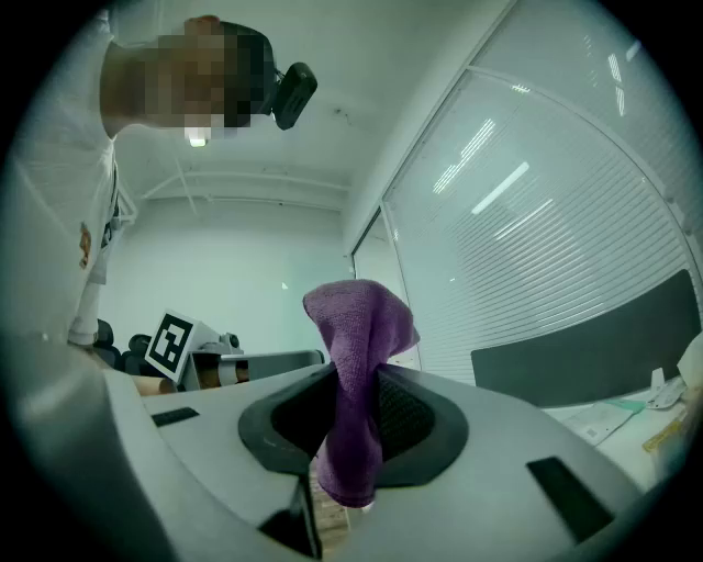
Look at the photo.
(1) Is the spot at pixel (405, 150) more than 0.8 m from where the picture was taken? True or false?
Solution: true
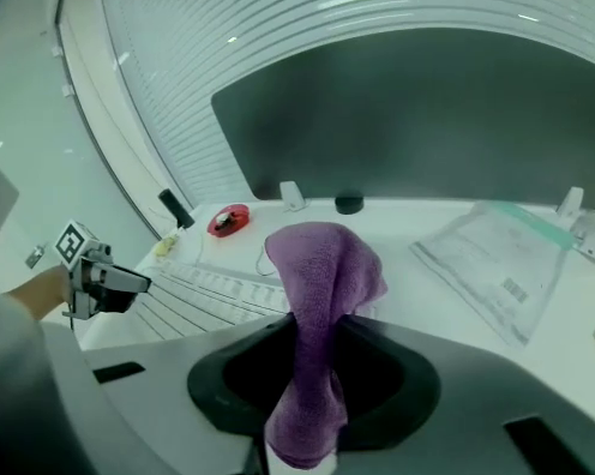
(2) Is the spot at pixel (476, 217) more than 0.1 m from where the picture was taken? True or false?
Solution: true
